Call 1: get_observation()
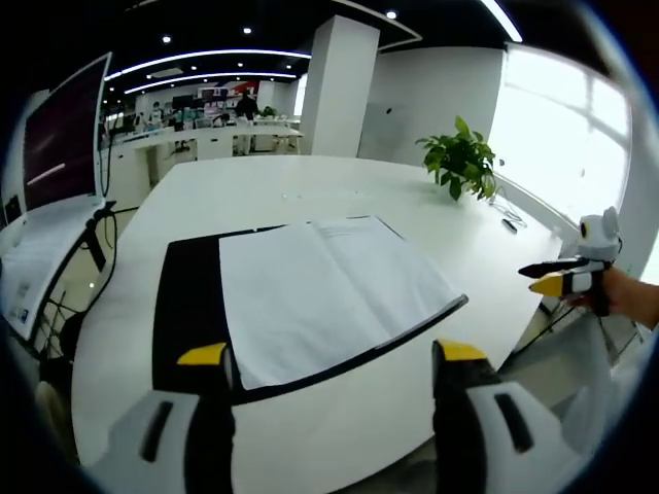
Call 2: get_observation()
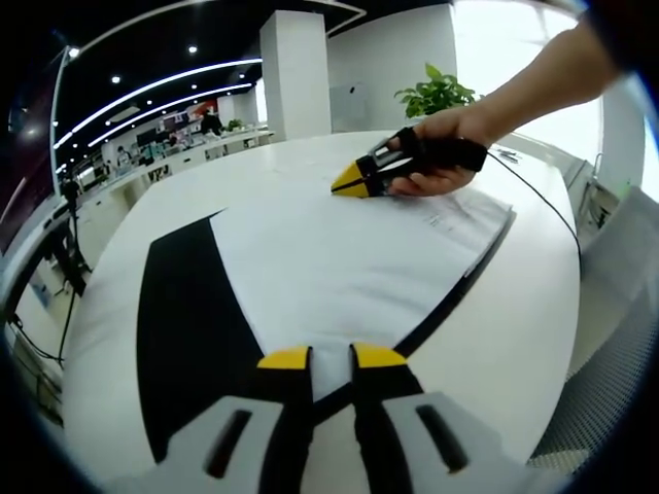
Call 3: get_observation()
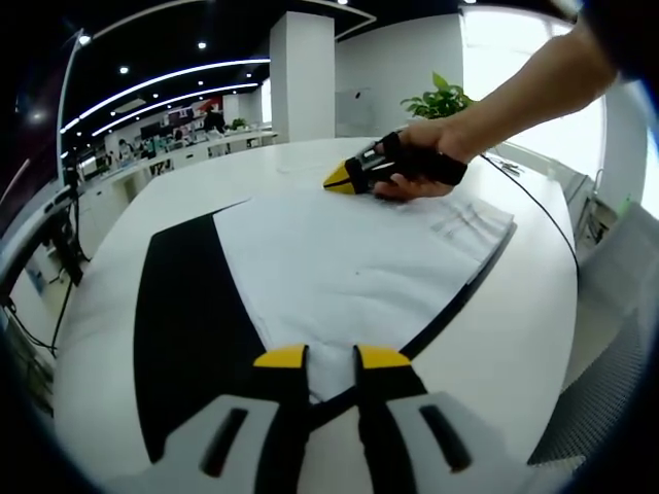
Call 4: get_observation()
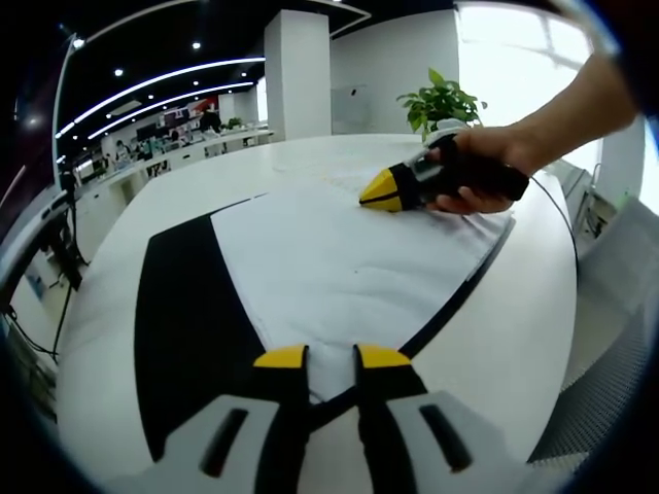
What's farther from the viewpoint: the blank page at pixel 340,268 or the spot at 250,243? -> spot at 250,243
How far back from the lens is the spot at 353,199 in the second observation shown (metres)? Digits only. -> 0.28
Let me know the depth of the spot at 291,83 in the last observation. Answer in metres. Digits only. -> 2.15
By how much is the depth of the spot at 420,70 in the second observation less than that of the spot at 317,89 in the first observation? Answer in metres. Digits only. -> 0.44
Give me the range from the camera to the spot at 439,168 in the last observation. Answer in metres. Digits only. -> 0.20
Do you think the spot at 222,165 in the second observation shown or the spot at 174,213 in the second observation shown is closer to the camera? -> spot at 174,213 in the second observation shown
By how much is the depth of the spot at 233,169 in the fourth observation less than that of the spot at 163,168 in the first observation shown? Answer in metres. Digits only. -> 1.90
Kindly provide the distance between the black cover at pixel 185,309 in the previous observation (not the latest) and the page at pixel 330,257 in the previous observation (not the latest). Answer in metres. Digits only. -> 0.14
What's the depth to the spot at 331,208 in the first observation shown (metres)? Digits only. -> 0.56
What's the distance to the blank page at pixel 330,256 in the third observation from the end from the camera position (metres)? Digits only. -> 0.19
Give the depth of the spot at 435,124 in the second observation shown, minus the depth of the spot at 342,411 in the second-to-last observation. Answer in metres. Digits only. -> 0.12
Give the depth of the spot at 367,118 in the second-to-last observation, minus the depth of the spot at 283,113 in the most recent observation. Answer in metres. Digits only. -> 0.57
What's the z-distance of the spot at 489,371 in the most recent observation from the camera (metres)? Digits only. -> 0.10
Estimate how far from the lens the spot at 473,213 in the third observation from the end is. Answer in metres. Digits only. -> 0.23
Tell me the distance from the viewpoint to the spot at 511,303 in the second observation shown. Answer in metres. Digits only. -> 0.13
